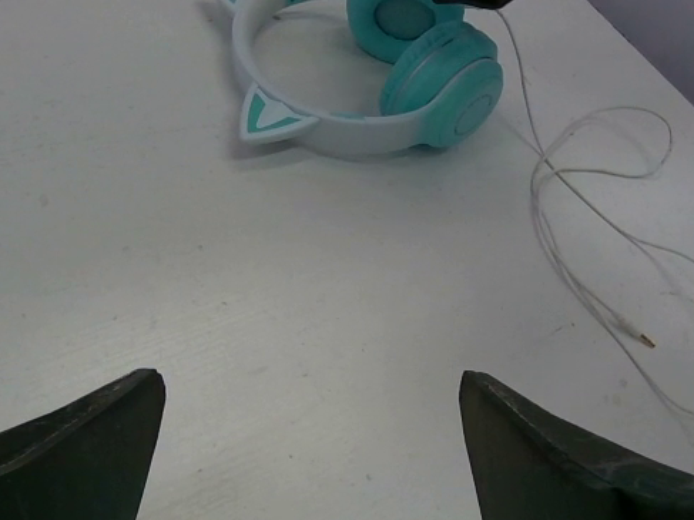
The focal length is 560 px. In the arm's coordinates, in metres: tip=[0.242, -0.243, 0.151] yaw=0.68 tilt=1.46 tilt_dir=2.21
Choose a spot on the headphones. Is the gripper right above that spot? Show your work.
Headphones: pixel (445, 81)
Spot straight below the gripper: (232, 509)
Offset right in the picture ≈ 0.102 m
Offset up in the picture ≈ 0.261 m
Picture right, in the arm's axes = (cos(yaw), sin(yaw)) = (cos(0.68), sin(0.68)) = (0.778, 0.629)
Picture up, in the arm's axes = (-sin(yaw), cos(yaw)) = (-0.629, 0.778)
Move = offset right × picture right + offset up × picture up = 0.102 × (0.778, 0.629) + 0.261 × (-0.629, 0.778) = (-0.085, 0.267) m
Target = tip + move = (0.242, -0.243) + (-0.085, 0.267) = (0.157, 0.024) m
Length of the move = √((-0.085)² + 0.267²) = 0.280 m
Lined up (within 0.02 m)? 0.280 ≥ 0.02, so no
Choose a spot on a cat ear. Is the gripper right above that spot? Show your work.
Cat ear: pixel (268, 120)
Spot straight below the gripper: (232, 509)
Offset right in the picture ≈ -0.005 m (measured in the arm's xy plane; from this camera angle, the point appears right of the landing spot)
Offset up in the picture ≈ 0.232 m
Picture right, in the arm's axes = (cos(yaw), sin(yaw)) = (cos(0.68), sin(0.68)) = (0.778, 0.629)
Picture up, in the arm's axes = (-sin(yaw), cos(yaw)) = (-0.629, 0.778)
Move = offset right × picture right + offset up × picture up = -0.005 × (0.778, 0.629) + 0.232 × (-0.629, 0.778) = (-0.150, 0.177) m
Target = tip + move = (0.242, -0.243) + (-0.150, 0.177) = (0.092, -0.066) m
Length of the move = √((-0.150)² + 0.177²) = 0.232 m
Lined up (within 0.02 m)? 0.232 ≥ 0.02, so no
